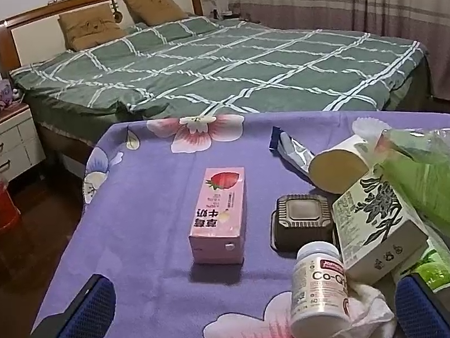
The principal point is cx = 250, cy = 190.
Q1. Along the camera axes (x forward, y left, z up), how far is the crumpled tissue from the camera in each direction? Give signed values in mm.
A1. 233, -85, -103

Q2. With axes x forward, y left, z up, give the vector in mm that goes from the camera to the paper cup.
A2. 402, -105, 15

